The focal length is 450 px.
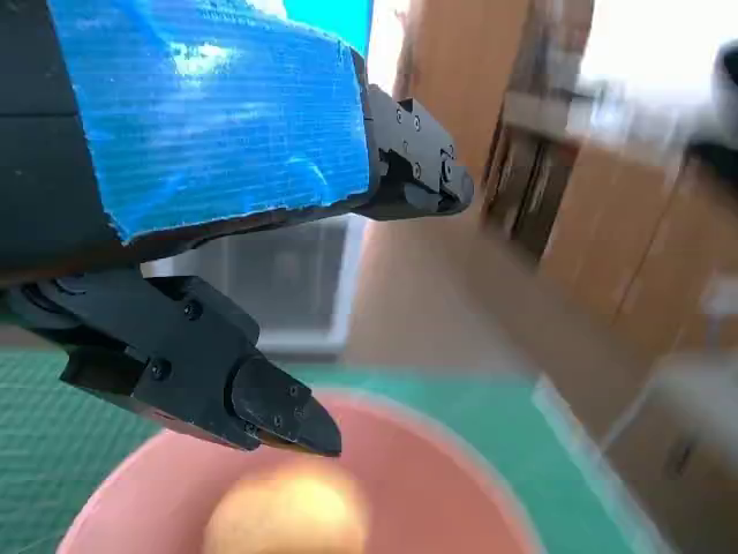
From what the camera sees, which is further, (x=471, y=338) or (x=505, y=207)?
(x=505, y=207)

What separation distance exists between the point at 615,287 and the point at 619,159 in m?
0.608

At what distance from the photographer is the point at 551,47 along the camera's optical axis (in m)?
3.086

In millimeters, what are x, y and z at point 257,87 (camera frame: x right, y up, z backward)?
(-16, 28, -65)

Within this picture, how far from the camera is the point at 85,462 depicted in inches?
12.38

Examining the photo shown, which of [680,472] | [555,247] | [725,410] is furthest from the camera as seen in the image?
[555,247]

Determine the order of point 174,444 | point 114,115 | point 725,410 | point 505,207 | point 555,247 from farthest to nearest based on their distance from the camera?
point 505,207, point 555,247, point 725,410, point 174,444, point 114,115

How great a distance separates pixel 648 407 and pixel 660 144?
1.638 meters

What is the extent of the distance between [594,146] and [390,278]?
48.80 inches

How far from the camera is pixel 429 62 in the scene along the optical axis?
3444mm

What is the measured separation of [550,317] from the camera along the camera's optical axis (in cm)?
229.0

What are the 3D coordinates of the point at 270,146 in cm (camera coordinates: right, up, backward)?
(-1.4, 2.0, -6.7)

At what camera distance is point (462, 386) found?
0.475 metres

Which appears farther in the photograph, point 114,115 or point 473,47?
point 473,47

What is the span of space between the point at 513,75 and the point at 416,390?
337.9cm

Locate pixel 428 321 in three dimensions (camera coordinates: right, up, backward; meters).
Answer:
(0.273, -0.187, -2.039)

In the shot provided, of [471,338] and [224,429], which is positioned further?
[471,338]

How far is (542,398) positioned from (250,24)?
0.491 meters

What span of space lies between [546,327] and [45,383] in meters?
2.145

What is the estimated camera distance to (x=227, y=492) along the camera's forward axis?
0.835ft

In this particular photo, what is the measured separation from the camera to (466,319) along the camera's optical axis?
212.2 cm

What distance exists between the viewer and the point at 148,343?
7.4 cm

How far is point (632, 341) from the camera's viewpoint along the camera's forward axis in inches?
77.61
